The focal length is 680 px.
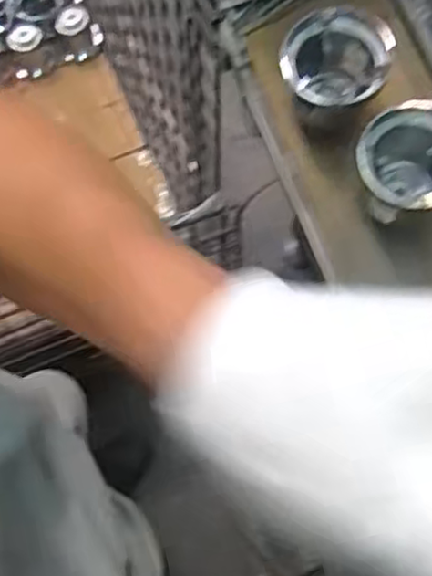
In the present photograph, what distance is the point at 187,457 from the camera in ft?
4.28

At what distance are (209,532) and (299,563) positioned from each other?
179mm

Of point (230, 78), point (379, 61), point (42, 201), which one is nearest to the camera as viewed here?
point (42, 201)

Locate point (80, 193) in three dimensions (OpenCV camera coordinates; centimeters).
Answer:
(-4.5, -3.1, 22.5)

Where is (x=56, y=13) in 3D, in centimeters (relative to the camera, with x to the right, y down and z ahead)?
(-30.6, -52.2, 132.3)

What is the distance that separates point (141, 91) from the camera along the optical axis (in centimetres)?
109.5

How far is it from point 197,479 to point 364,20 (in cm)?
93.9

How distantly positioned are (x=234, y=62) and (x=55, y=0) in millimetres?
816

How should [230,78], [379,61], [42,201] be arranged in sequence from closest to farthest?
[42,201] → [379,61] → [230,78]

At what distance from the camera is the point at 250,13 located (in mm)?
708

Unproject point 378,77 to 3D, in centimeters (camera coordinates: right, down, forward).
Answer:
(13.8, -17.9, 59.2)

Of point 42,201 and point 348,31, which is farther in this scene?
point 348,31

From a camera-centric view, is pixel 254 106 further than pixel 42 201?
Yes

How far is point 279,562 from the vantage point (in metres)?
1.25

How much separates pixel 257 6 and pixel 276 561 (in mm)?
959

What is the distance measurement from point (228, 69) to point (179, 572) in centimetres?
97.4

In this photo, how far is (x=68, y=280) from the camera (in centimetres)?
21.7

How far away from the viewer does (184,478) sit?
1305 mm

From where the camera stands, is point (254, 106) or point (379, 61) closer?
point (379, 61)

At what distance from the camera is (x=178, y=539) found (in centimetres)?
128.9

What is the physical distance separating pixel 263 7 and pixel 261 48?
50mm

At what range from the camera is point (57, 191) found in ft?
0.76

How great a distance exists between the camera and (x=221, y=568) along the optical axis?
49.80 inches
